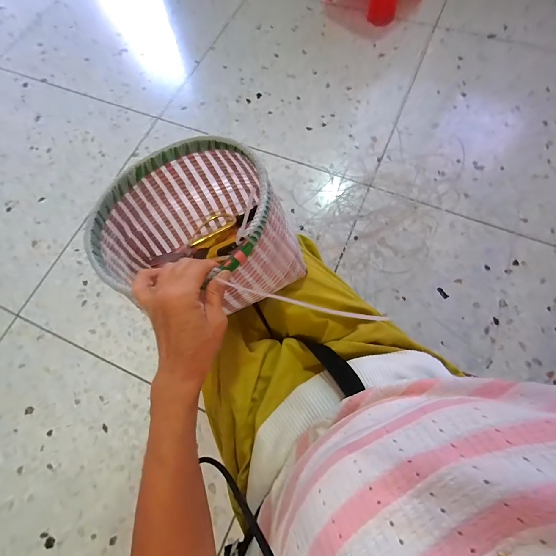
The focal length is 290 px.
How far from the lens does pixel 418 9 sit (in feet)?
4.51

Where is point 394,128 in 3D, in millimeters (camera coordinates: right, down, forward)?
(443, -570, 1096)

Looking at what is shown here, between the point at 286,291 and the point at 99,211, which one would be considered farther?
the point at 286,291

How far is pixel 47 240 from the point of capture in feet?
3.32

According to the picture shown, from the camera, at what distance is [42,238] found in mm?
1011

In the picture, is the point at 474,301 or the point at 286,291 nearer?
the point at 286,291

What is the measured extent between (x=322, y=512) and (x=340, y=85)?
4.679 ft

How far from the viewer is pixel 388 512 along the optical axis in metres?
0.19

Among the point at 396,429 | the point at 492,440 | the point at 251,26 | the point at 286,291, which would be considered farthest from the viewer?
the point at 251,26

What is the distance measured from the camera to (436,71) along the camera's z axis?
1.20 meters

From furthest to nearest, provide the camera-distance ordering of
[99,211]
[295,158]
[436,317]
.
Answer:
[295,158] → [436,317] → [99,211]

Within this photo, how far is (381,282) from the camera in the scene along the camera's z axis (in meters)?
0.89

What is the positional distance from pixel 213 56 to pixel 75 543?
1.76 m

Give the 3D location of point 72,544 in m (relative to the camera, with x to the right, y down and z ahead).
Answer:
(-0.532, 0.690, 0.745)

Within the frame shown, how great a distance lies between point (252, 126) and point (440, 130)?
71.7cm

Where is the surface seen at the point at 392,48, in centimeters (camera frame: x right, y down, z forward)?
(50.6, -101.2, 126.9)

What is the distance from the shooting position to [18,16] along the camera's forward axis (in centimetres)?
141.9

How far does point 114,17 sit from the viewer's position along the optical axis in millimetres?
1394

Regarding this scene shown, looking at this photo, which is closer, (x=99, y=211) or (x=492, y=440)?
(x=492, y=440)

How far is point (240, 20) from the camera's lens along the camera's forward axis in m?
1.33

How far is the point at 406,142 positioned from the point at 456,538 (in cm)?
115.7

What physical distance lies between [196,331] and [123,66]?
1.53 m

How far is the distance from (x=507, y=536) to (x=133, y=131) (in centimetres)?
142.4
